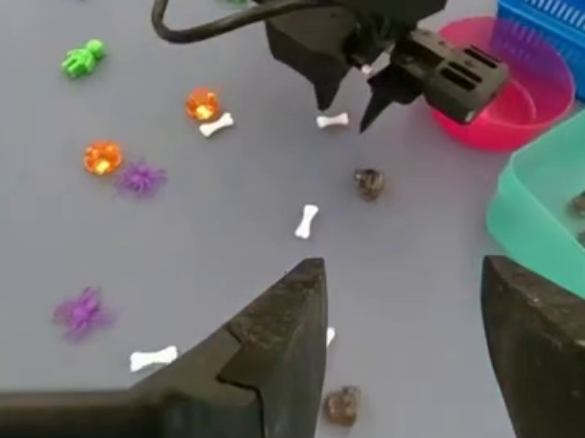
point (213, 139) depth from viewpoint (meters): 0.394
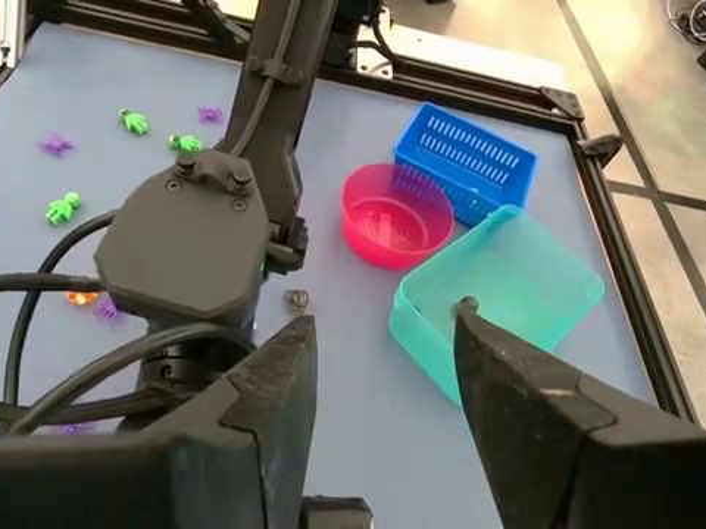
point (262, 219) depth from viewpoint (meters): 0.196
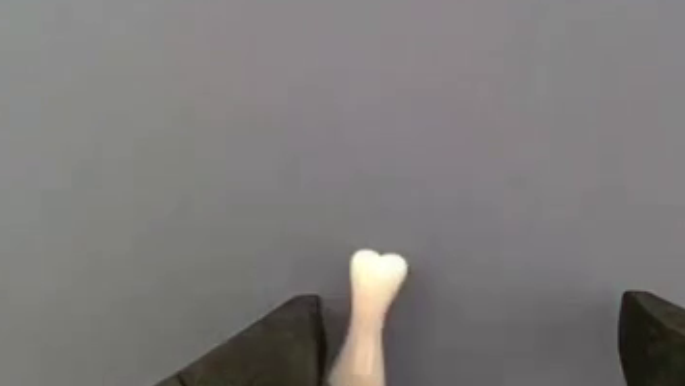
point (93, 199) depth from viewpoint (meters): 0.110
